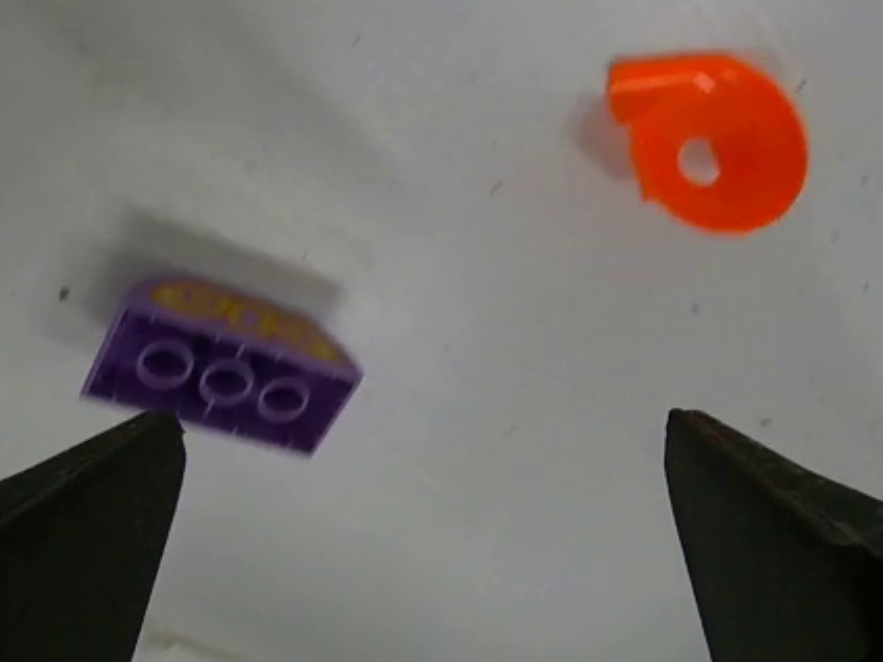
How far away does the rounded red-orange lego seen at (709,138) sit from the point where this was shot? 21.7 cm
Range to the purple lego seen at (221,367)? 20.6 cm
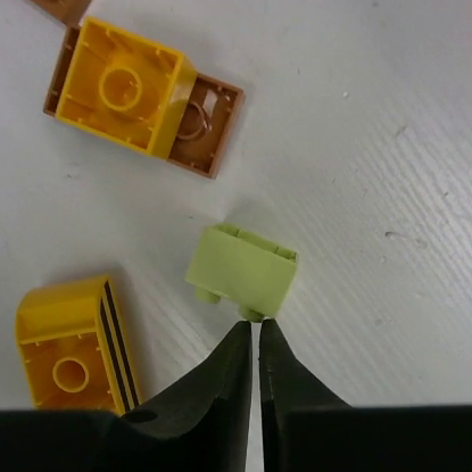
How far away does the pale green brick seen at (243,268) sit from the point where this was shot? 14.0 cm
